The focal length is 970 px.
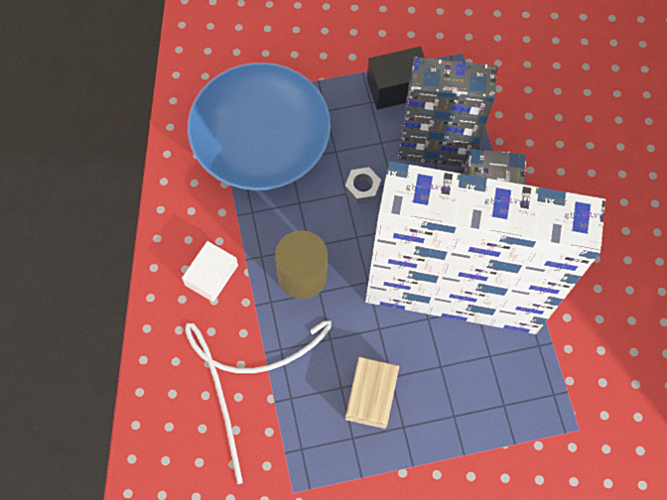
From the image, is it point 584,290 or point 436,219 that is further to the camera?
point 584,290

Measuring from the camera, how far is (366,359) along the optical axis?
1.096 metres

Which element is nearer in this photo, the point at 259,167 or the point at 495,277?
the point at 495,277

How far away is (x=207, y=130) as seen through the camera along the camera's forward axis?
1.211 meters

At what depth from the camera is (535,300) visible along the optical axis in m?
1.034

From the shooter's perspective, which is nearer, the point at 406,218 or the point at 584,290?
the point at 406,218

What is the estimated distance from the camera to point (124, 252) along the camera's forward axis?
6.750ft

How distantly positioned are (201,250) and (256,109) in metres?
0.210

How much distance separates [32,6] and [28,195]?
1.598 feet

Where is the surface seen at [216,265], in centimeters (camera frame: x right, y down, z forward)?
(-13.7, 1.8, 113.7)

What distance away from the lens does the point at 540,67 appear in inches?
49.96

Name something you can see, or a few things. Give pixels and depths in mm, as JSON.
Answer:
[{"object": "box", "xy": [479, 247], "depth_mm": 926}, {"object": "block", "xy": [209, 271], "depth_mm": 1135}, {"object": "nut", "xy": [365, 177], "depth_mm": 1198}]

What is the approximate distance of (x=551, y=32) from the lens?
128.8 centimetres

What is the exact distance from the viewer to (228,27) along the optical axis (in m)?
1.284

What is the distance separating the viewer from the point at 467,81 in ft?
3.469

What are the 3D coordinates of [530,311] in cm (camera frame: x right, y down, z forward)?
(21.6, 6.7, 107.0)

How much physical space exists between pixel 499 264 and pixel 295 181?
0.342 m

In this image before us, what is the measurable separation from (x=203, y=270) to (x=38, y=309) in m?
0.996
